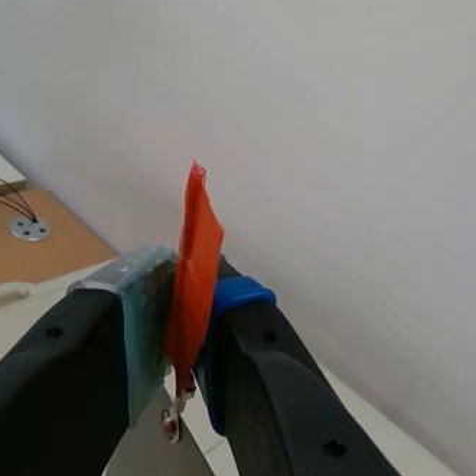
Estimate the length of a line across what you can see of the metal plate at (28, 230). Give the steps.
Real size ≈ 7.4 cm
Edge pixels: (9, 226), (49, 232)
Size in the image = √((49 - 9)² + (232 - 226)²) = 40 px
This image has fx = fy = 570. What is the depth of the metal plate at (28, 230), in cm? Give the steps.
Depth = focal length × real size / size in the image = 570 × 7.4 / 40 = 105.5 cm
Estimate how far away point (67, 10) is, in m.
1.00
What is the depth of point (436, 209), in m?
0.67
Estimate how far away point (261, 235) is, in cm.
85.8
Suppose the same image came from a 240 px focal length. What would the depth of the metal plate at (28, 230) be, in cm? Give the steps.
Depth = focal length × real size / size in the image = 240 × 7.4 / 40 = 44.4 cm
